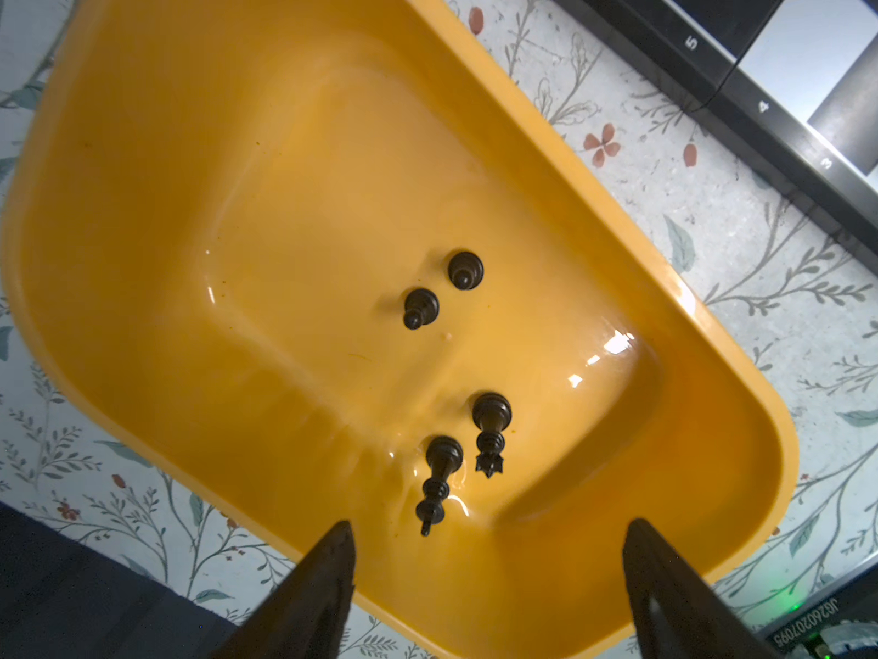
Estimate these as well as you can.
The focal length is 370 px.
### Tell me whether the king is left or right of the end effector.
left

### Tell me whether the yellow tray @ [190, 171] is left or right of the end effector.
left

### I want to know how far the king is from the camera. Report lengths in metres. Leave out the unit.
0.181

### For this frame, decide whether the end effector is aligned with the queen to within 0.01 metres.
no

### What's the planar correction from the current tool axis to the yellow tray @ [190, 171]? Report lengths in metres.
left: 0.109 and up: 0.076

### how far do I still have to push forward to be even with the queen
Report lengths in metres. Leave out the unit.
0.075

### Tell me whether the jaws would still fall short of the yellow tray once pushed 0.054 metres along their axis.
yes

